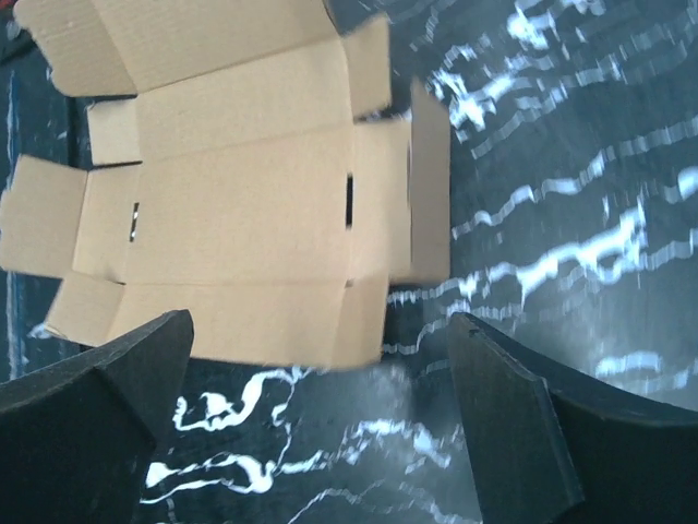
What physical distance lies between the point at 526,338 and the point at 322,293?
10.6 centimetres

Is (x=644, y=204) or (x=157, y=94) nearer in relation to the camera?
(x=644, y=204)

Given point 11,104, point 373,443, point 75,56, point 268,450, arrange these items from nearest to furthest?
point 373,443, point 268,450, point 75,56, point 11,104

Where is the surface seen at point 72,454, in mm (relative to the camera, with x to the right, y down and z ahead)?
(-49, 34, 81)

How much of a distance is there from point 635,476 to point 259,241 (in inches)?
9.89

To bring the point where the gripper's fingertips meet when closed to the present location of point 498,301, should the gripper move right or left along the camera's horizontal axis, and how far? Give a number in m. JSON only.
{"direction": "right", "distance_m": 0.085}

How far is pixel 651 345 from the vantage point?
207 mm

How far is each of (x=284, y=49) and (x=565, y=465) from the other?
272mm

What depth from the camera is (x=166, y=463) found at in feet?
0.95

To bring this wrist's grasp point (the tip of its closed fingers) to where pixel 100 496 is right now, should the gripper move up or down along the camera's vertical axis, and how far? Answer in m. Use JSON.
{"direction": "down", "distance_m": 0.027}

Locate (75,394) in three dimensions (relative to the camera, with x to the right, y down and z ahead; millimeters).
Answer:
(-49, 24, 83)

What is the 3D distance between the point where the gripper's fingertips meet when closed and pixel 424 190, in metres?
0.11

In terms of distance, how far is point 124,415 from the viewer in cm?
10.1

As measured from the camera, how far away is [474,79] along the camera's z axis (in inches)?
10.39

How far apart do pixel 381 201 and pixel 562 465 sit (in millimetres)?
180

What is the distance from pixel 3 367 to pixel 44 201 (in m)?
0.14

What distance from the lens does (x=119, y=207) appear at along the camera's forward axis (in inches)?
13.82

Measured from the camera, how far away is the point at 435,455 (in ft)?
0.76

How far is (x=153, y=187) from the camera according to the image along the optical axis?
0.34 meters

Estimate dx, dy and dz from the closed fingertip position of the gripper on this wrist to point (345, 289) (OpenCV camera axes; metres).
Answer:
(0.008, -0.004, 0.103)

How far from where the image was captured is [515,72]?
256 millimetres

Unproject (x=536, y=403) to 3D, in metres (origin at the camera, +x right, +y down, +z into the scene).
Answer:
(0.033, 0.025, 0.084)

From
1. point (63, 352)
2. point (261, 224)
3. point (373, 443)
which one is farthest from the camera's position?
point (63, 352)

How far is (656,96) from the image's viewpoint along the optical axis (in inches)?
8.93

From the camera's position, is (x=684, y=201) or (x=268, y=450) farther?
(x=268, y=450)

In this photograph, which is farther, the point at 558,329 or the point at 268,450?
the point at 268,450

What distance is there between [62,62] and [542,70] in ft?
1.01
